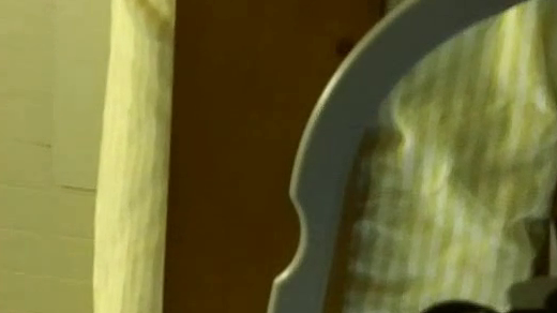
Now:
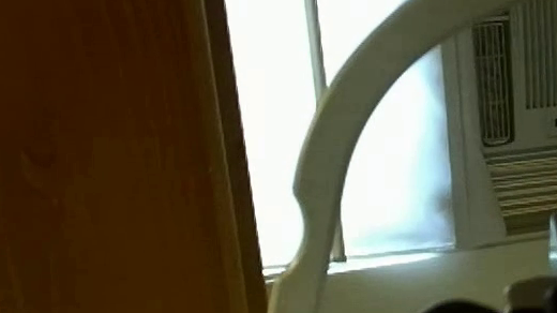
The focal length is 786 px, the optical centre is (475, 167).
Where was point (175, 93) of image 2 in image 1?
out of view
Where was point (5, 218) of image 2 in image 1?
out of view
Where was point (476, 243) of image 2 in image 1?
out of view
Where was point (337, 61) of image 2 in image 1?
out of view
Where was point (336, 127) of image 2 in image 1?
moved
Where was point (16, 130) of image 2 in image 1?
out of view
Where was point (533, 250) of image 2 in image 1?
out of view
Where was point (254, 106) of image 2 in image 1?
hidden
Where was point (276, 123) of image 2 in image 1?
hidden
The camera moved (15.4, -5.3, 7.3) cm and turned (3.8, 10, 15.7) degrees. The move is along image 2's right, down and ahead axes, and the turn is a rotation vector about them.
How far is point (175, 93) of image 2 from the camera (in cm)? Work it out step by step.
Match in image 1: out of view, so can't triangulate
Estimated depth ~ 24.7 cm
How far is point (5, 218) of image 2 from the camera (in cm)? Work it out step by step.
Match in image 1: out of view, so can't triangulate
Estimated depth ~ 23.8 cm
